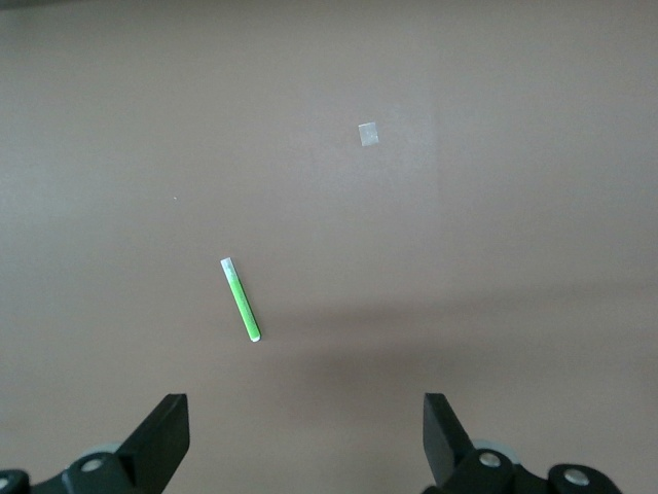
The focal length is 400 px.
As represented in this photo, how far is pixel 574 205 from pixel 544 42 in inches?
8.61

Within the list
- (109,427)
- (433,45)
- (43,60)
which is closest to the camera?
(433,45)

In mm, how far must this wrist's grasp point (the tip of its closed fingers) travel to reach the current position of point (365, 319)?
427

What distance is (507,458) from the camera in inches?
4.13

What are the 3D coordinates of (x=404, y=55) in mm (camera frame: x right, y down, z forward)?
(99, -269, 542)

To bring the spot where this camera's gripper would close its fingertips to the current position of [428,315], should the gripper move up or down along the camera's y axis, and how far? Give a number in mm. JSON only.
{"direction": "down", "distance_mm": 30}

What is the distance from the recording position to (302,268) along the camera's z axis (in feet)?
1.930

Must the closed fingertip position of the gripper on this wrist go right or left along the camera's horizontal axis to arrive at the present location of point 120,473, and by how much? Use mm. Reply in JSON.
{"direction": "left", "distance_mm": 44}

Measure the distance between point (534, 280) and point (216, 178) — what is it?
0.478 m

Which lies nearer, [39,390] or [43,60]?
[43,60]

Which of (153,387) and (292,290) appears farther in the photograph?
(153,387)

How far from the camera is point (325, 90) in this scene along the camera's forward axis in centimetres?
55.9

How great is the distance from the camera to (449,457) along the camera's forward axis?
116mm

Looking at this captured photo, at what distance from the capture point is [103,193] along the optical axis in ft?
2.007

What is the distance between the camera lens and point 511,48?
52.6 cm

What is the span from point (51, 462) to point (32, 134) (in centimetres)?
54.3

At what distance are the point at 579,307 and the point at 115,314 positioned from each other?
0.693 metres

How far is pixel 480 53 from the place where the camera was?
53.1 centimetres

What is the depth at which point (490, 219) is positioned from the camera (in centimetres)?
55.2

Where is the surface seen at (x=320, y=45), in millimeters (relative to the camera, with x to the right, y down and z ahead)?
(-17, -287, 554)

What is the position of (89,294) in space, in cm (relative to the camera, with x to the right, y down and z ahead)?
(-38.7, 6.9, 63.2)

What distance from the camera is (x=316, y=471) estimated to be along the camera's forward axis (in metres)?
0.618

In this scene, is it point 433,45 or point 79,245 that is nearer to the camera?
point 433,45

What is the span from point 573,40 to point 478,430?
553mm

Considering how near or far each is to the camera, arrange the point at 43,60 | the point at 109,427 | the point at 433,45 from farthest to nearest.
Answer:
the point at 109,427 → the point at 43,60 → the point at 433,45

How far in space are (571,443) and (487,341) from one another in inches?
7.53

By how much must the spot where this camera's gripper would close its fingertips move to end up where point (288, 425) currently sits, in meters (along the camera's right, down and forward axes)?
(-0.058, 0.207, 0.451)
